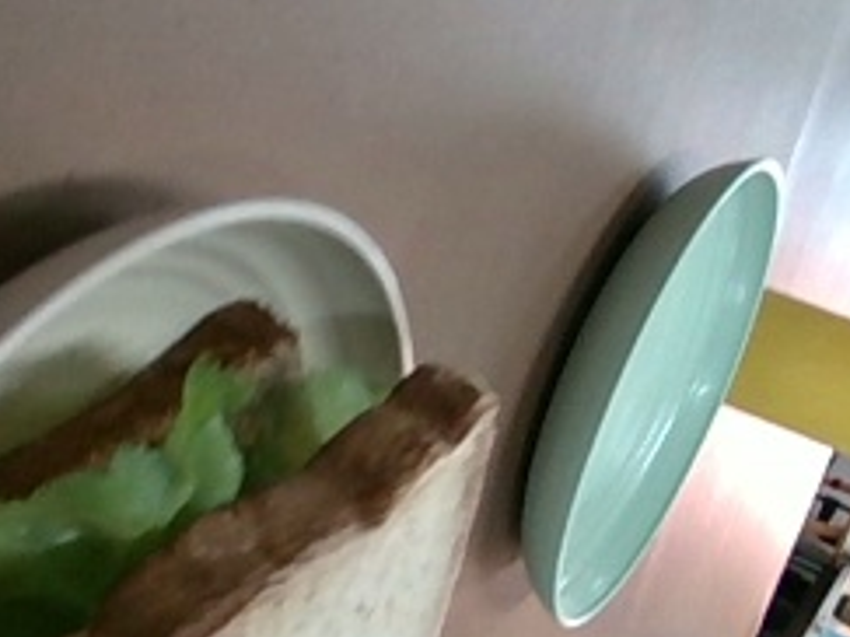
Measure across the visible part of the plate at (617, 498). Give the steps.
True size: about 17.2 cm
Opposite edges: (545, 598), (742, 165)
Size in pixels = sqrt((742 - 545)^2 + (598 - 165)^2) = 476 px
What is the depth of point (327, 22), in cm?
27.0
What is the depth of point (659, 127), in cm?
48.1
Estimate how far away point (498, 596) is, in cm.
54.6
